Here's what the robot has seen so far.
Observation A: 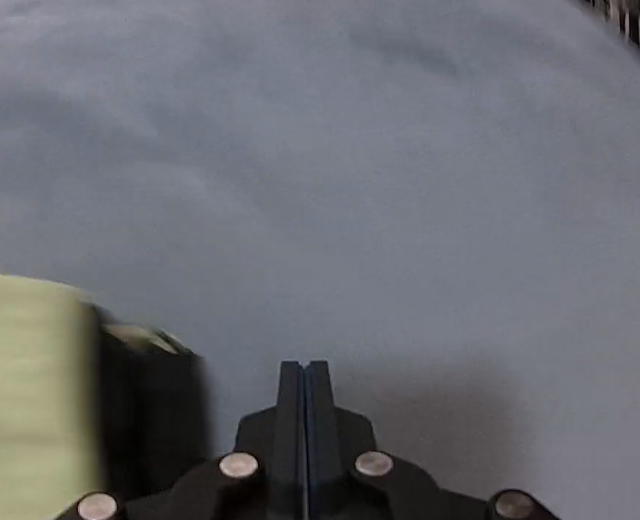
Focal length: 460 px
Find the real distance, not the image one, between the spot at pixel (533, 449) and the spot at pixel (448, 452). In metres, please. 0.032 m.
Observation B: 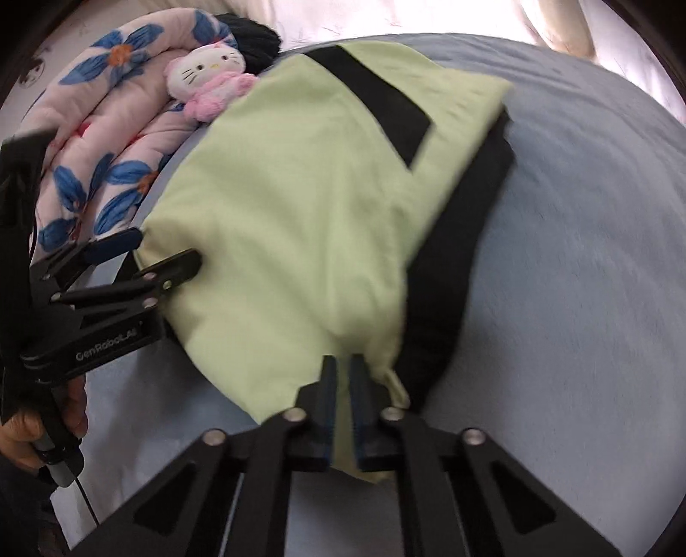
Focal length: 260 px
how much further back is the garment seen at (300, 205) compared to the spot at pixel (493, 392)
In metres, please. 0.059 m.
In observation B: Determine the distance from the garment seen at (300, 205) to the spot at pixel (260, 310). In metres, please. 0.061 m.
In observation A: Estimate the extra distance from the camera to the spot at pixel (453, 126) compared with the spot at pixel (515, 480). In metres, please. 0.082 m.
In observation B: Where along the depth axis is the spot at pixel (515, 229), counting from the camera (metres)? 0.101 m.
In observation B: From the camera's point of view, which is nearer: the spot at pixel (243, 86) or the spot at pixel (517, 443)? The spot at pixel (517, 443).
